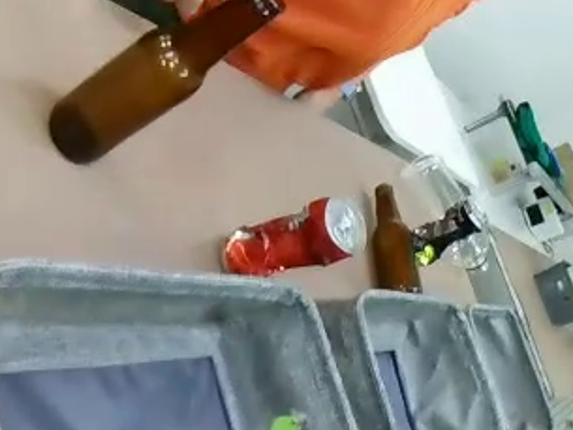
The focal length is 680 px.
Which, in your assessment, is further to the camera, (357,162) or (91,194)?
(357,162)

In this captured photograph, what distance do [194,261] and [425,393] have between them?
0.357m

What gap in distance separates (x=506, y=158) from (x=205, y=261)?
6.621 feet

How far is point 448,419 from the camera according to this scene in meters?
0.748

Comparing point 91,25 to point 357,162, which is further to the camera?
point 357,162

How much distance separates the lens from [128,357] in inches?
17.22

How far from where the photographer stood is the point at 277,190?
0.743 meters

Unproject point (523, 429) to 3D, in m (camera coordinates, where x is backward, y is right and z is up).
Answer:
(-1.013, 0.376, -0.347)

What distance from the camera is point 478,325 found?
1.057 meters

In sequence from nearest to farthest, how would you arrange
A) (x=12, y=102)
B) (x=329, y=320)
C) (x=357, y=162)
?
(x=12, y=102) → (x=329, y=320) → (x=357, y=162)

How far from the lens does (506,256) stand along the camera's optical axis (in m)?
2.081

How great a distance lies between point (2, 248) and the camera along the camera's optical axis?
0.400m

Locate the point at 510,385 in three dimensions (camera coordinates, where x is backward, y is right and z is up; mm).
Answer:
(-1039, 359, -279)

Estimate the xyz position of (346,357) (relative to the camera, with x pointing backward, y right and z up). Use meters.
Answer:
(-0.549, 0.048, -0.117)

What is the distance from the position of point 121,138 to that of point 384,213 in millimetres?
517

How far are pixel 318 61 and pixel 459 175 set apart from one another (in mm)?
844

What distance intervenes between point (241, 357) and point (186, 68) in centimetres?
21.9

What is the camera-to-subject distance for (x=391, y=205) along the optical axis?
3.063ft

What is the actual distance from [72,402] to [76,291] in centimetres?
8.0

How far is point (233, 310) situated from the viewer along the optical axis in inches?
19.55

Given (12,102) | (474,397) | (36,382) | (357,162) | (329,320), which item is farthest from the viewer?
(357,162)

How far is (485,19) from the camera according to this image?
2613mm

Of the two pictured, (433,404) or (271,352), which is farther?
(433,404)
